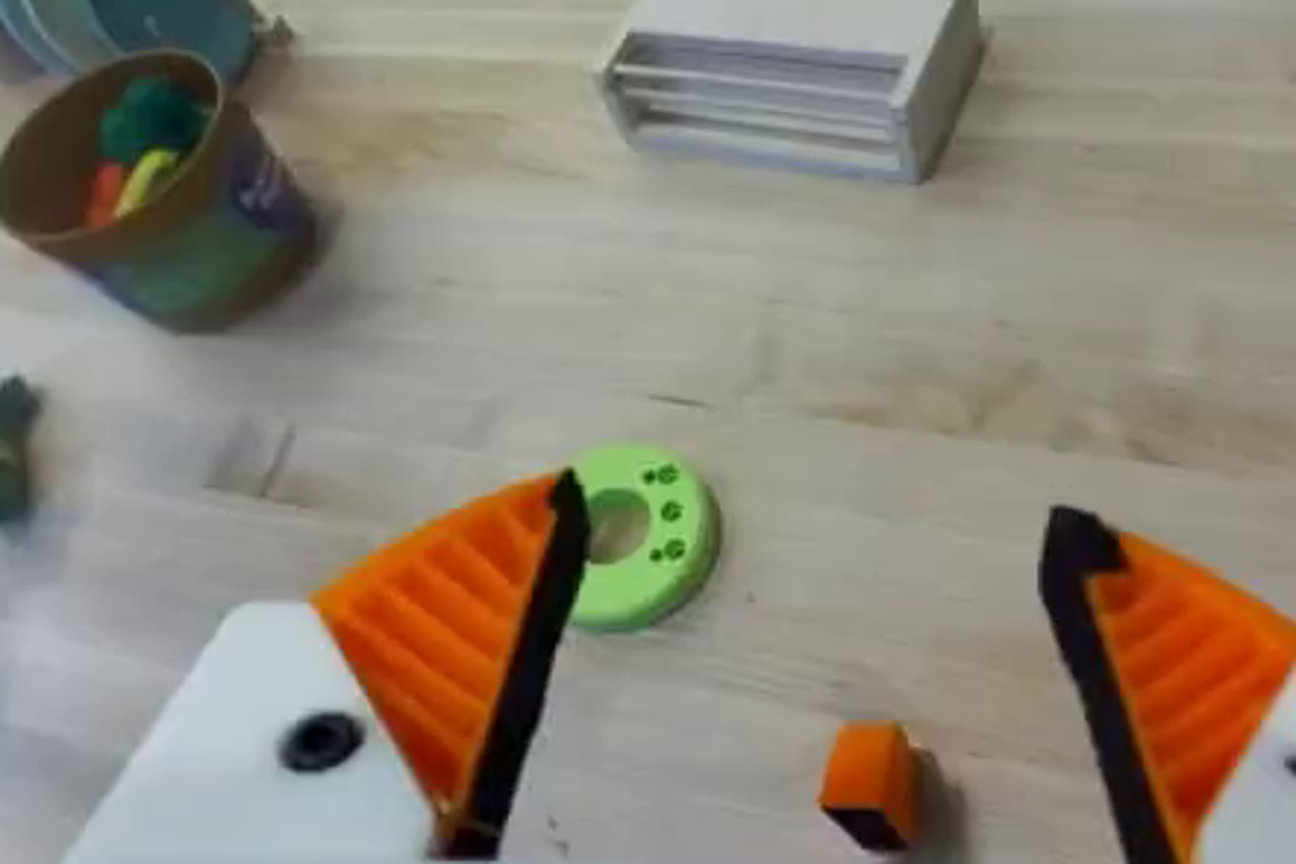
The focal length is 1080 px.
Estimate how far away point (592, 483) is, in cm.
49.6
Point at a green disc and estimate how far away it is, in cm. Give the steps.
Location: (650, 571)
Edges: (644, 625), (647, 449)
Size in pixels = √((647 − 644)² + (625 − 449)²) = 176 px
Real size ≈ 8.2 cm
Distance = focal length × real size / size in pixels = 1080 × 8.2 / 176 = 50.3 cm
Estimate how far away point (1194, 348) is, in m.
0.484
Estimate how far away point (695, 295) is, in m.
0.562
